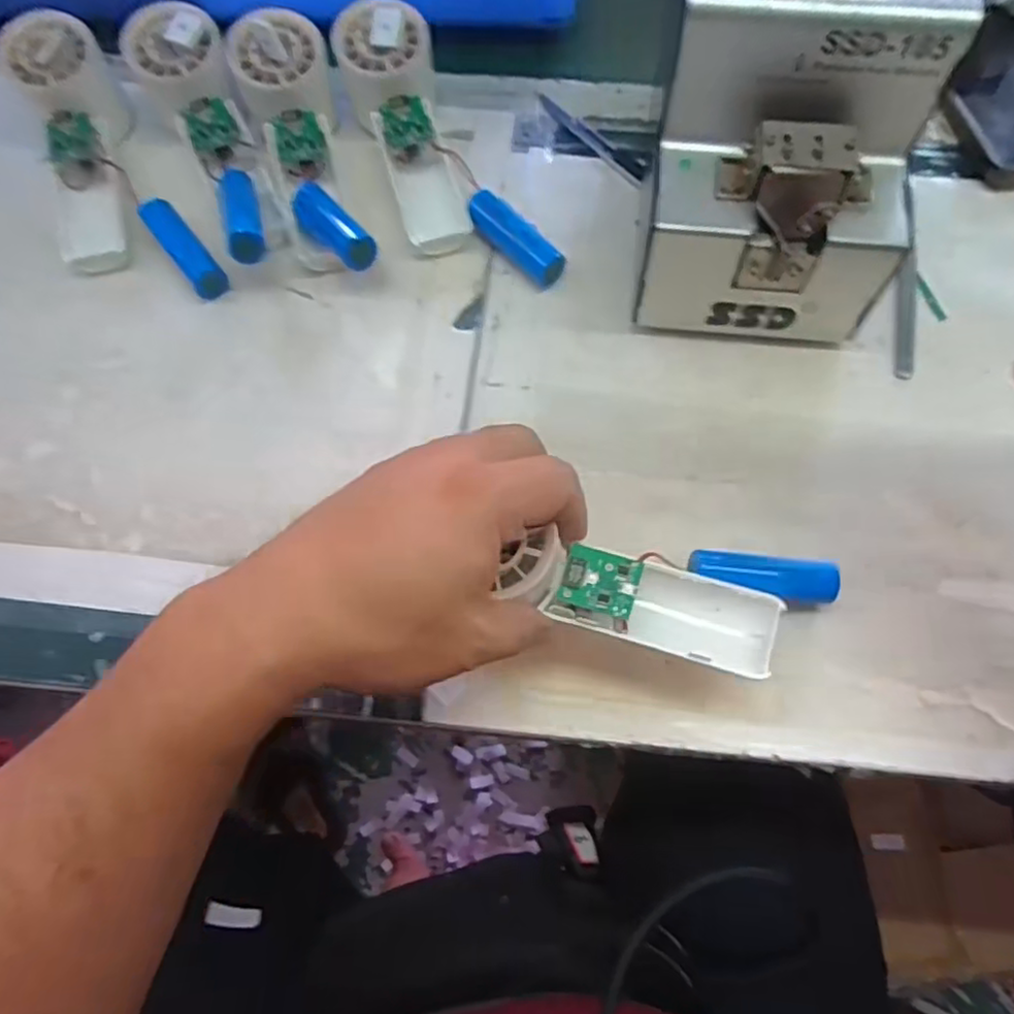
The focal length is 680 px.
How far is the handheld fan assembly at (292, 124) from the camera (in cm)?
41.6
